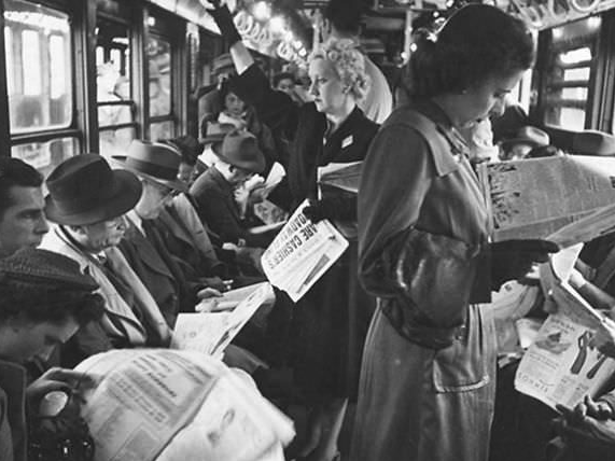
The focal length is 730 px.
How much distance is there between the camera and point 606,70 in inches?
220

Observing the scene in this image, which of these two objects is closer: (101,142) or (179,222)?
(179,222)

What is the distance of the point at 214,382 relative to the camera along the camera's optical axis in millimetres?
1377

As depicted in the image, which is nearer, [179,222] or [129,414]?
[129,414]

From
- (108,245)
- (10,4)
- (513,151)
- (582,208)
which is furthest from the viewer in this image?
(513,151)

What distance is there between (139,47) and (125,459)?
4.68m

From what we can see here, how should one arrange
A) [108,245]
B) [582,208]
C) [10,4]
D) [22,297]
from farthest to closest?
[10,4]
[108,245]
[582,208]
[22,297]

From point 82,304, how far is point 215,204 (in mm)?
2820

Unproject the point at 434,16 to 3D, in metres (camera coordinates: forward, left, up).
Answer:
(10.31, -1.80, 3.03)

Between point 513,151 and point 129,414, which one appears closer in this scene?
point 129,414

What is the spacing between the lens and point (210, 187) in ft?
14.0

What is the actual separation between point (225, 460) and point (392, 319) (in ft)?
1.80

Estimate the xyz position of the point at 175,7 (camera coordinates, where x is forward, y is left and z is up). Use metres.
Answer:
(6.49, 1.19, 2.00)

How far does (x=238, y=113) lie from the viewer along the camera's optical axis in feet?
20.9

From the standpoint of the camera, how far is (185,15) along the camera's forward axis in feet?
22.9

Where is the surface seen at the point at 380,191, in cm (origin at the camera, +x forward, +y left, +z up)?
(153, -15, 8)

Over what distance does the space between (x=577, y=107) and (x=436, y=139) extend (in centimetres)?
531

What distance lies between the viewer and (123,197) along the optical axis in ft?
8.00

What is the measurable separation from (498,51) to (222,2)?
6.75 ft

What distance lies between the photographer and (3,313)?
1341 mm

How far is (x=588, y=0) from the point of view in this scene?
566 cm

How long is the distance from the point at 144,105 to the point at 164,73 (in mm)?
1171

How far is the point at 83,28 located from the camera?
13.2 ft
